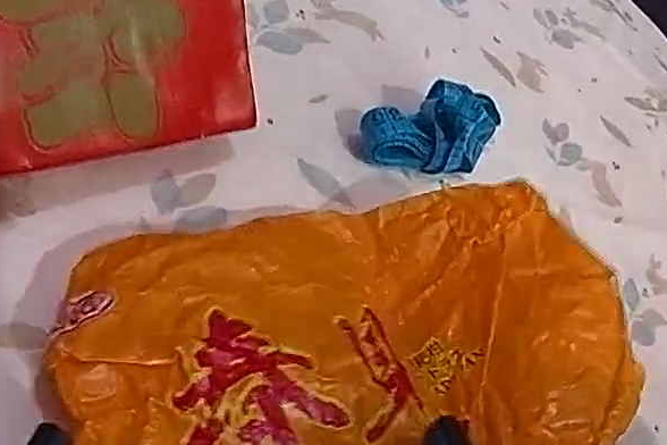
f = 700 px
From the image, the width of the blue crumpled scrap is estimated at 31 mm.
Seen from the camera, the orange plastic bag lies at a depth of 126 mm.
